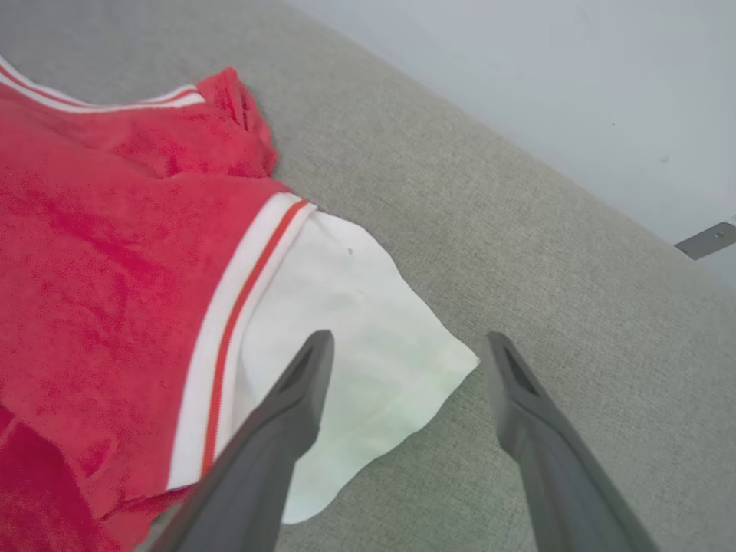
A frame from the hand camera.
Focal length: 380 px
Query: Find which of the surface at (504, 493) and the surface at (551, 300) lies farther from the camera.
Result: The surface at (551, 300)
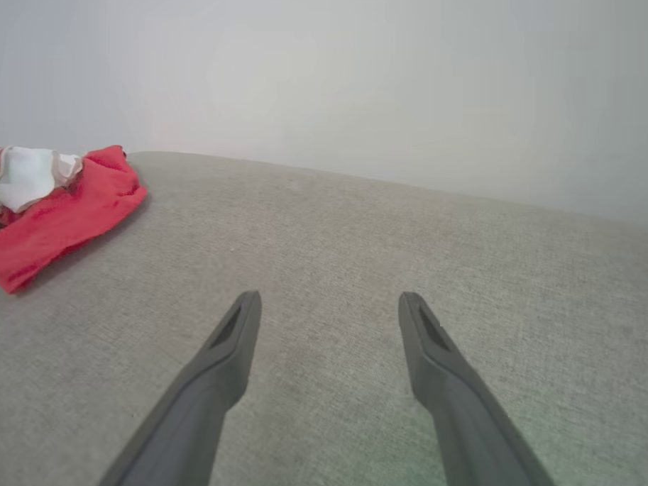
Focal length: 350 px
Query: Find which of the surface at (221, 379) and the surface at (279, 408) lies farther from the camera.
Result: The surface at (279, 408)
